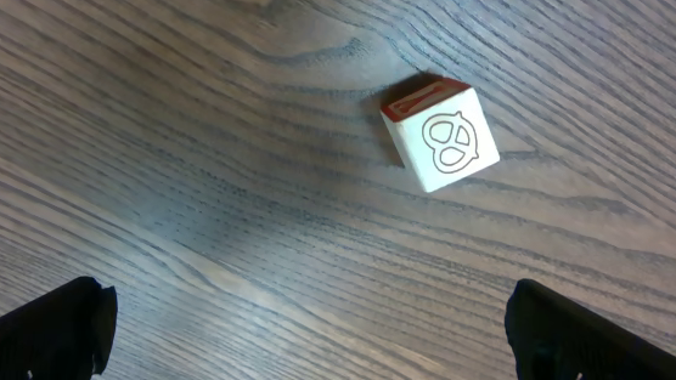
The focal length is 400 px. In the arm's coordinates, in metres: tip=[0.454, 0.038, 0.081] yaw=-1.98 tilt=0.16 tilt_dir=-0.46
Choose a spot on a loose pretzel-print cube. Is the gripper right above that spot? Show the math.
Loose pretzel-print cube: pixel (441, 135)
Going straight down, the gripper lands at: (293, 182)
Gap right in the image ≈ 0.053 m
Gap up in the image ≈ 0.029 m
Image right, in the arm's axes = (cos(yaw), sin(yaw)) = (cos(-1.98), sin(-1.98)) = (-0.398, -0.917)
Image up, in the arm's axes = (-sin(yaw), cos(yaw)) = (0.917, -0.398)
Move = gap right × image right + gap up × image up = 0.053 × (-0.398, -0.917) + 0.029 × (0.917, -0.398) = (0.005, -0.060) m
Target = tip + move = (0.454, 0.038) + (0.005, -0.060) = (0.459, -0.022) m
Length of the move = √(0.005² + (-0.060)²) = 0.060 m
Lined up (within 0.02 m)? 0.060 ≥ 0.02, so no
